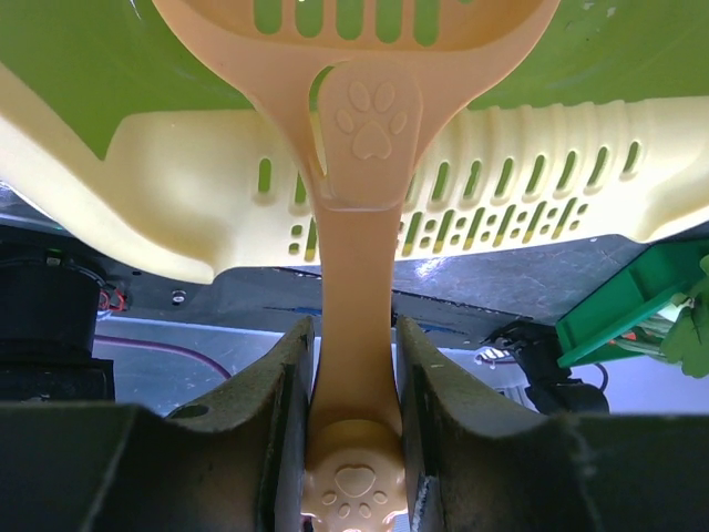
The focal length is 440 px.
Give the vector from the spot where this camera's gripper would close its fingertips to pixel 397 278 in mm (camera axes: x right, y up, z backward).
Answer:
(36, 9, -259)

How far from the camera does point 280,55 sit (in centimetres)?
9.4

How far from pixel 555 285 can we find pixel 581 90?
31.1cm

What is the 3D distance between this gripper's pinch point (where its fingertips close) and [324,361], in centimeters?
3.6

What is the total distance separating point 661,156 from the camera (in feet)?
0.518

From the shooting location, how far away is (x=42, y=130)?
0.082 meters

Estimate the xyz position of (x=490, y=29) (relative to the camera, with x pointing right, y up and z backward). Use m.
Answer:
(0.029, 0.054, -0.097)

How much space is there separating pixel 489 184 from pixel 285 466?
119 millimetres

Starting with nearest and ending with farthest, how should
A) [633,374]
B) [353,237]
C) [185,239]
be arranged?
[353,237] → [185,239] → [633,374]

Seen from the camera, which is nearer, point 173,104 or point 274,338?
point 173,104

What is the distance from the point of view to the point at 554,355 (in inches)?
24.23

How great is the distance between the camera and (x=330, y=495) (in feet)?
0.368

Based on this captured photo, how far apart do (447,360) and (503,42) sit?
0.075 metres

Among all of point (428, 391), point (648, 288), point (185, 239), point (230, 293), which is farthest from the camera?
point (648, 288)

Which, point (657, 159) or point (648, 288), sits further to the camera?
point (648, 288)

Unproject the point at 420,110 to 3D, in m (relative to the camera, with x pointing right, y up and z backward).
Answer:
(0.013, 0.034, -0.095)

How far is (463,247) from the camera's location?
0.183 meters

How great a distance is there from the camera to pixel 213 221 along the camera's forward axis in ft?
0.455

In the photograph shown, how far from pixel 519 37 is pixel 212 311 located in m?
0.359

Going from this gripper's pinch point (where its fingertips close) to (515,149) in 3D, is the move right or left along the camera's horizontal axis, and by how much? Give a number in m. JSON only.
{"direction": "right", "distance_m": 0.056}

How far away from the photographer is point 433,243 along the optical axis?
17.6 cm

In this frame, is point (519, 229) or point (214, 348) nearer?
point (519, 229)

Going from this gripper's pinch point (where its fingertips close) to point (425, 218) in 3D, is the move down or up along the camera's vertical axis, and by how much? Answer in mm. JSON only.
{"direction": "up", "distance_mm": 38}

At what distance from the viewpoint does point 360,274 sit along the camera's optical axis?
110 mm

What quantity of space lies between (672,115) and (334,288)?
138 mm

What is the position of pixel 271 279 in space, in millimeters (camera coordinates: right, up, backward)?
(-76, -11, -367)

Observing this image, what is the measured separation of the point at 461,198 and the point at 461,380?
85mm
